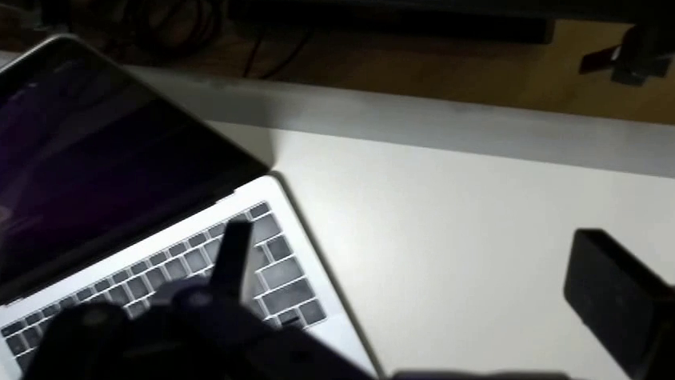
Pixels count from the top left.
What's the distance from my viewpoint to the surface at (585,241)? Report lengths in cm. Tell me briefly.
15.6 centimetres or so.
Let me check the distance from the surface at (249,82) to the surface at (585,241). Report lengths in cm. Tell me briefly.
Somewhere around 33.6 centimetres.
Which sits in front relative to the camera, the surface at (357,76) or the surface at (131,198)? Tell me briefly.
The surface at (131,198), I think.
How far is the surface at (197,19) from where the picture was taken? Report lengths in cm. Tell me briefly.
122.6 centimetres from the camera.
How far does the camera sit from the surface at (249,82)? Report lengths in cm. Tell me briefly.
Depth: 44.9 centimetres.
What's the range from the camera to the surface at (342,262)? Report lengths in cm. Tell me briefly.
Around 45.9 centimetres.
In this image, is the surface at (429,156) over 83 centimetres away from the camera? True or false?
false
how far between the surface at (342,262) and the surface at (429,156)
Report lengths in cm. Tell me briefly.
Close to 10.6 centimetres.
